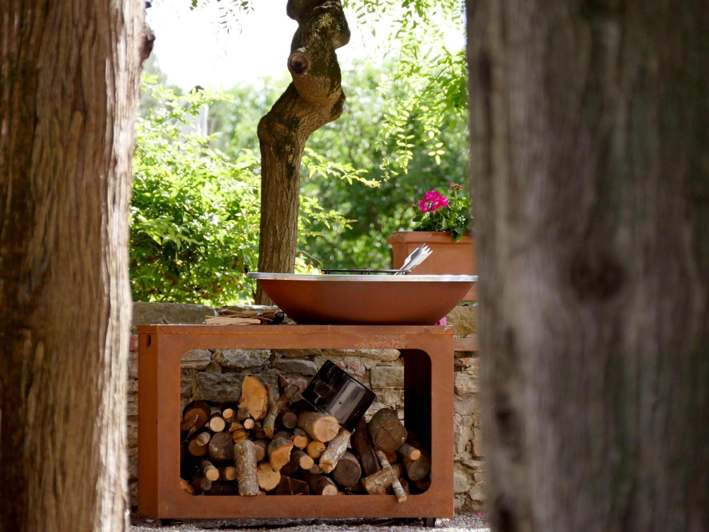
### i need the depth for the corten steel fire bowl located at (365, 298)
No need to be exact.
Roughly 398 centimetres.

